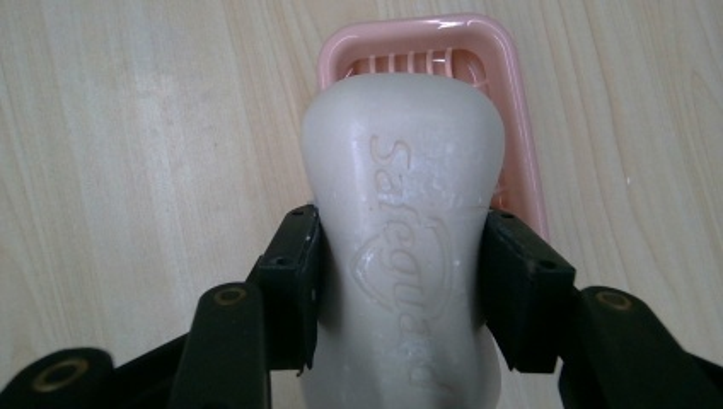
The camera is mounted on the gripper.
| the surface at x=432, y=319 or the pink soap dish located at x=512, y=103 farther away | pink soap dish located at x=512, y=103 |
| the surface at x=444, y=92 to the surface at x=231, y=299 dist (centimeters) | 6.0 |
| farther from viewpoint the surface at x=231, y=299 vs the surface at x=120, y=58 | surface at x=120, y=58 |
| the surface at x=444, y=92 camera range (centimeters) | 8.0 |
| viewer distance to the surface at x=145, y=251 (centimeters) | 17.0 |
